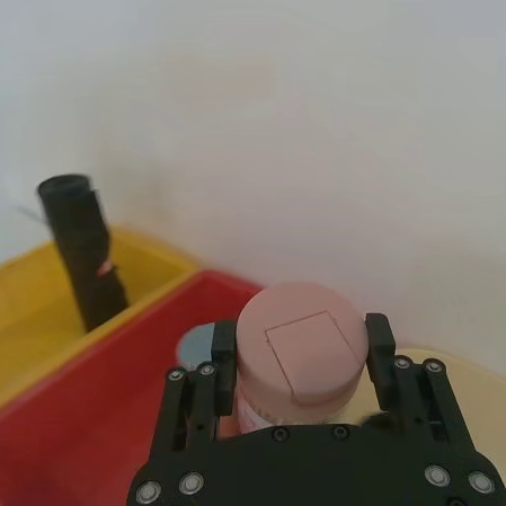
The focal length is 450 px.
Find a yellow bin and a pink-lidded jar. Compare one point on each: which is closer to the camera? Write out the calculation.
Yellow bin: at (1, 330), depth: about 44.9 cm
Pink-lidded jar: at (301, 337), depth: about 15.7 cm
Depths: 15.7 < 44.9
Answer: pink-lidded jar
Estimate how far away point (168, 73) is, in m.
0.36
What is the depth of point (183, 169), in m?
0.41
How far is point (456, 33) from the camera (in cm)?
20.2
